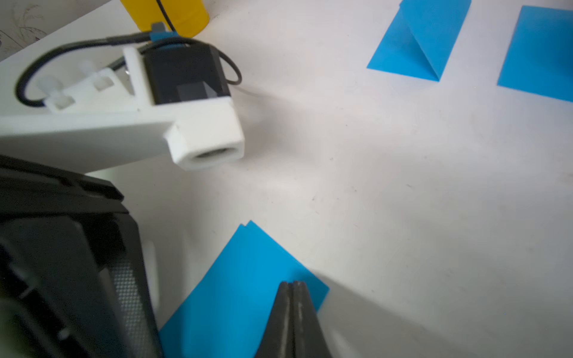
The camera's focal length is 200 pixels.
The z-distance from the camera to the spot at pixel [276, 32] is 23.4 cm.
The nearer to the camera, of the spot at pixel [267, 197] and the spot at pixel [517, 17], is the spot at pixel [267, 197].
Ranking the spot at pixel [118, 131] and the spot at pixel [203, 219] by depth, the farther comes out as the spot at pixel [203, 219].
